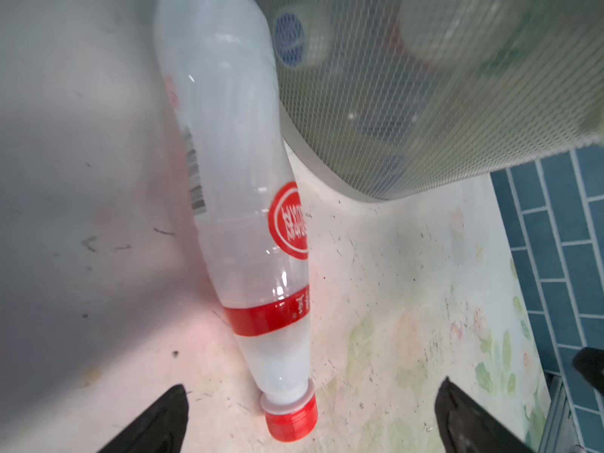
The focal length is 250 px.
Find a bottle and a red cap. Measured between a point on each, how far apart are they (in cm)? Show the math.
Bottle: at (213, 43), depth ≈ 10.3 cm
Red cap: at (288, 427), depth ≈ 14.4 cm
Gap in the image plane ≈ 17.4 cm
Depth gap = 14.4 - 10.3 = 4.1 cm
Total distance = √(gap in the image plane² + depth gap²) = √(17.4² + 4.1²) = 17.9 cm
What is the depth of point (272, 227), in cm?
11.2
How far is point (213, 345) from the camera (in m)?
0.14
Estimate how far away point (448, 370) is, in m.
0.28
